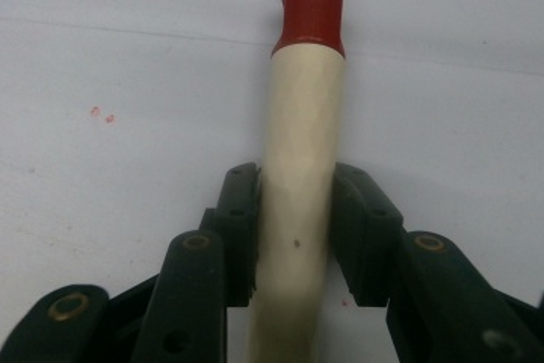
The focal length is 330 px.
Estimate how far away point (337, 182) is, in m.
0.086
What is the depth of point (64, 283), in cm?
10.8
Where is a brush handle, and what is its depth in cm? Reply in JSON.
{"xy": [302, 182], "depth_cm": 8.5}
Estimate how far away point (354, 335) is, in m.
0.105
